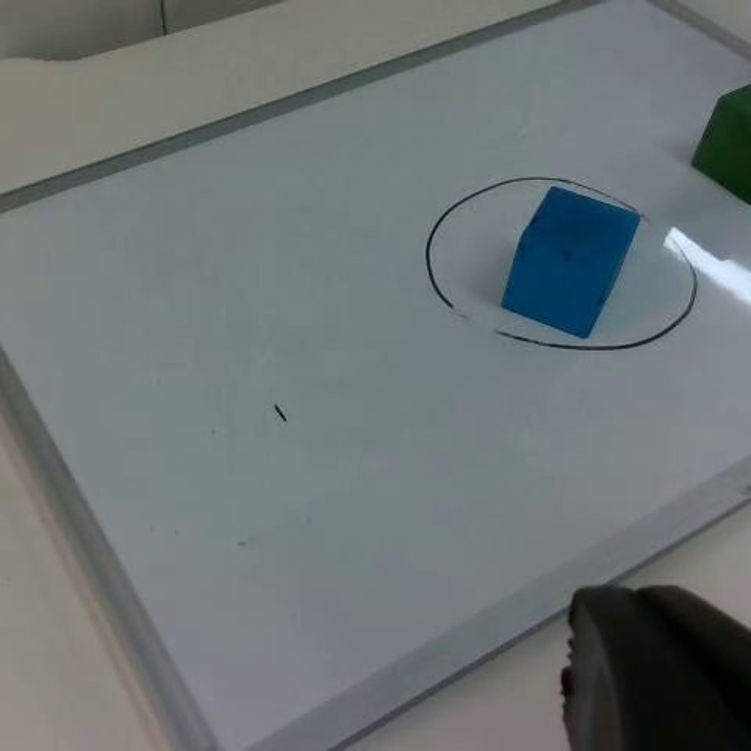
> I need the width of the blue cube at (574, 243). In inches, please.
2.0in
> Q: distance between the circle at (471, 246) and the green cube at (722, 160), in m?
0.165m
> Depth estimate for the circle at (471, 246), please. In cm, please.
55.9cm
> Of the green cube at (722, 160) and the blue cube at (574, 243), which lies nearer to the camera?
the blue cube
